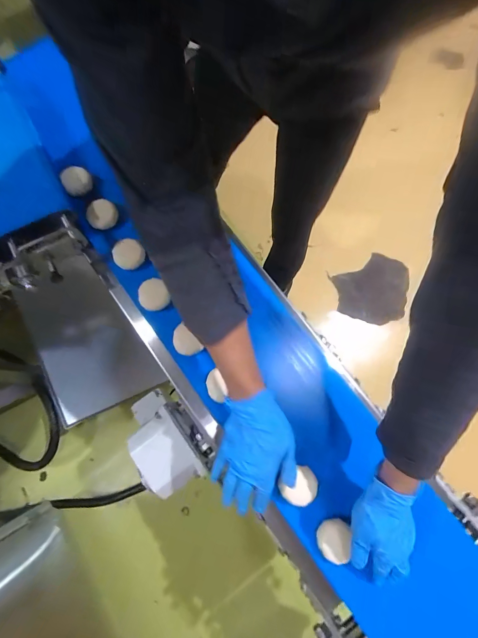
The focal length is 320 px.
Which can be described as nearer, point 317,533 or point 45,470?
point 317,533

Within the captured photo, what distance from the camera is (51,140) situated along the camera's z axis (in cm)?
56.1

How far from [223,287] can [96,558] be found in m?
1.16

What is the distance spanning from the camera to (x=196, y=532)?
1073 millimetres

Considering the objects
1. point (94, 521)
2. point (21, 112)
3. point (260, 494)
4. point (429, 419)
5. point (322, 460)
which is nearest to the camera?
point (429, 419)

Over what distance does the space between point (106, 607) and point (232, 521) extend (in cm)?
44.9

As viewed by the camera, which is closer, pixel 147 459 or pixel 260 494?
pixel 260 494

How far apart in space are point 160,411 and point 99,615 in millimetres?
868

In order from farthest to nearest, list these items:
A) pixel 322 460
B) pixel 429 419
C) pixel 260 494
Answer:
pixel 322 460
pixel 260 494
pixel 429 419

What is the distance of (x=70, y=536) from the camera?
41.16 inches

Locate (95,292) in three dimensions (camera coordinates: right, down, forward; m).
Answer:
(-0.487, -0.090, 1.075)

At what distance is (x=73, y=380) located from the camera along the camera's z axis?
0.98 meters

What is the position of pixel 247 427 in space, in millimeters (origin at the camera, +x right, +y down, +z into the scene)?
(10, 133, 391)

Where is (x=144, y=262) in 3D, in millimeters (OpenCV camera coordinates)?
(-160, -94, 533)

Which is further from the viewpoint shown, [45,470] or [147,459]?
[45,470]

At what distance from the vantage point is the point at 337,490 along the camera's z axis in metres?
0.47

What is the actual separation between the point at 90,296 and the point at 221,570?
1000 millimetres

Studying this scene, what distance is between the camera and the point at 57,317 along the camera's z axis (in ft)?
3.29

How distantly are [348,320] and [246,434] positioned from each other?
108.8cm

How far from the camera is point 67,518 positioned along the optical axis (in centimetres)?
106.4

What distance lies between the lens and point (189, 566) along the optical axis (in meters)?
1.04

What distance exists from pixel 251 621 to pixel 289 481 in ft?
3.10

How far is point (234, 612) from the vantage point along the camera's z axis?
3.299 feet
